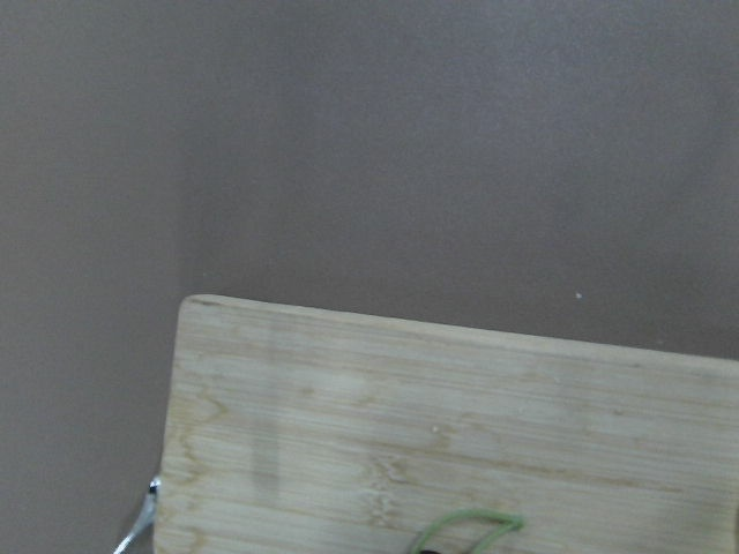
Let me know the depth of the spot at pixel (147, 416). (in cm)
19.3
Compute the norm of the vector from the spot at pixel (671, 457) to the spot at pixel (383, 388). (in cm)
8.8
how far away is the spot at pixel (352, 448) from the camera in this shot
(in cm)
16.6
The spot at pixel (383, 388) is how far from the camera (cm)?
16.5
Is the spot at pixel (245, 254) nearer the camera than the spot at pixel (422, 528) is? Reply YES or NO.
NO
